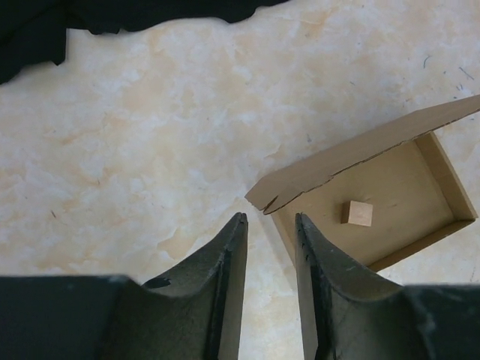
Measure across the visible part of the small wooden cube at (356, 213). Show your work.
Physical size ≈ 3.1 cm
Edge pixels: (342, 211), (371, 215)
Size in the image = sqrt((371 - 342)^2 + (215 - 211)^2) = 29 px
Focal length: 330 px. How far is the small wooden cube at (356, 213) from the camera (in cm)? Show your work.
Distance from the camera = focal length * physical size / size in the image = 330 * 3.1 / 29 = 35.3 cm
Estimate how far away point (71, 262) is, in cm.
33.3
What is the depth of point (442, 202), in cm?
37.6
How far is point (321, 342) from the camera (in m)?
0.070
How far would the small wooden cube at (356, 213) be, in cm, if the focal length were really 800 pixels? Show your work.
Distance from the camera = focal length * physical size / size in the image = 800 * 3.1 / 29 = 85.5 cm
